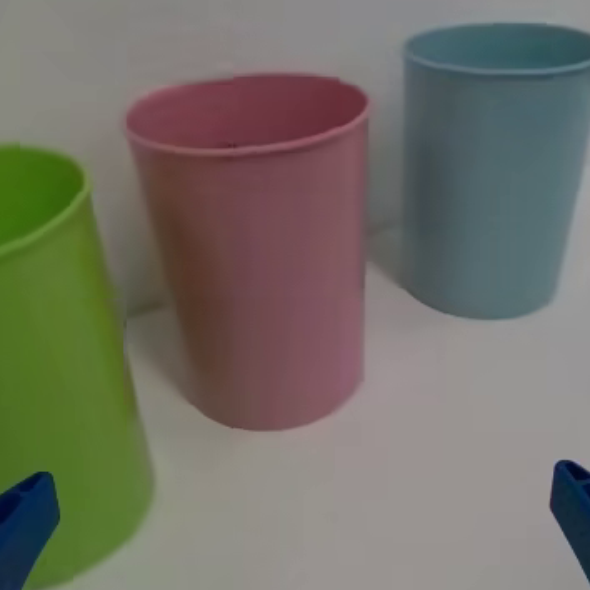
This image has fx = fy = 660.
1. Which of the pink bin near x=255, y=215 and the light blue bin near x=495, y=144 is at the front, depth-wise?
The pink bin
2. Any idea how wide the light blue bin near x=495, y=144 is?
0.142 m
3. Find the true width of the pink bin near x=255, y=215.
0.135 m
4. How far does the light blue bin near x=495, y=144 sit from the pink bin near x=255, y=215?
0.214 m
5. What's your best estimate of how long the light blue bin near x=495, y=144 is?
0.262 m
